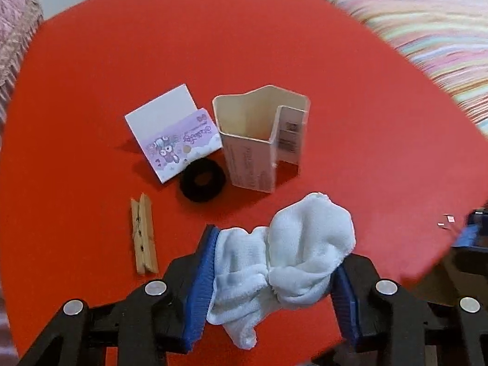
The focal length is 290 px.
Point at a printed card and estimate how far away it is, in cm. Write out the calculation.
Pixel: (175, 140)
Edge pixels: (141, 151), (207, 111)
Size in pixels = sqrt((207 - 141)**2 + (151 - 111)**2) = 77 px
Physical size ~ 6.6 cm
Depth = focal length * physical size / size in pixels = 290 * 6.6 / 77 = 24.9 cm
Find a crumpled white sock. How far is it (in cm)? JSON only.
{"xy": [291, 258], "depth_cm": 9.6}
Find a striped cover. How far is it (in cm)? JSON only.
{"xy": [477, 35], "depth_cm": 53.3}
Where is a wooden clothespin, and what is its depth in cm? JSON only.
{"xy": [142, 233], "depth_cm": 18.9}
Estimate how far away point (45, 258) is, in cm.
18.1
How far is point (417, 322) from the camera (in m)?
0.061
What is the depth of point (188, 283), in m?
0.081
